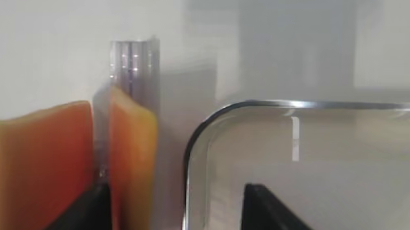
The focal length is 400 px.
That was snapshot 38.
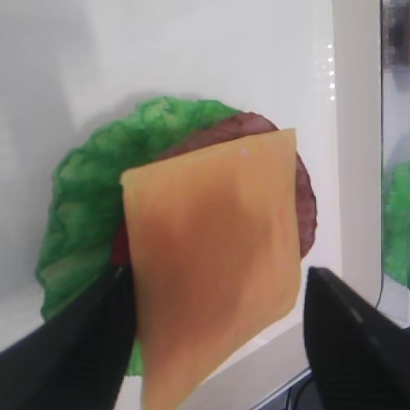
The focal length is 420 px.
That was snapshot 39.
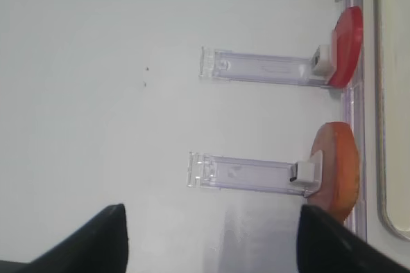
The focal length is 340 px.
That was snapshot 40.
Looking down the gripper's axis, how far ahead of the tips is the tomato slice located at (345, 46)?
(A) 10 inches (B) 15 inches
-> (A) 10 inches
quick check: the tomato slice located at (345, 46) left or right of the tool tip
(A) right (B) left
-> (A) right
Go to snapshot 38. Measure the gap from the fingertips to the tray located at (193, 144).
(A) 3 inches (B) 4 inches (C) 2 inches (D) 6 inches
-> (A) 3 inches
